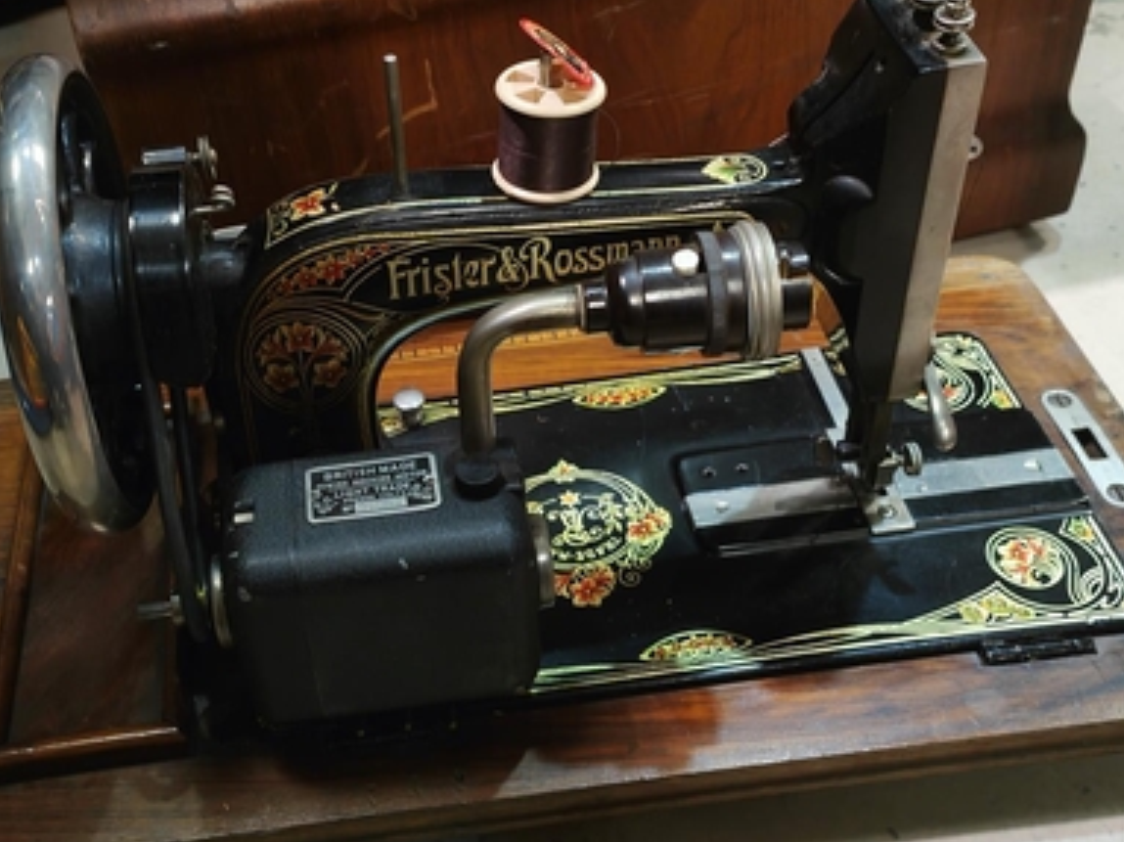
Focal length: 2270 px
**Question:** The machine serial plate at (374, 488) — how long is it in inches? Leave out the unit.
**Answer:** 1.8

**Question:** What length does the spool of thread have in inches? Leave out the unit.
**Answer:** 2.2

**Question:** Tell me if the spool of thread would slide into a 3 inches opening without touching the sides.
**Answer:** Yes.

**Question:** Which would the camera see as farther away: the silver metal plate on machine at (1093, 450) or the machine serial plate at (374, 488)?
**Answer:** silver metal plate on machine

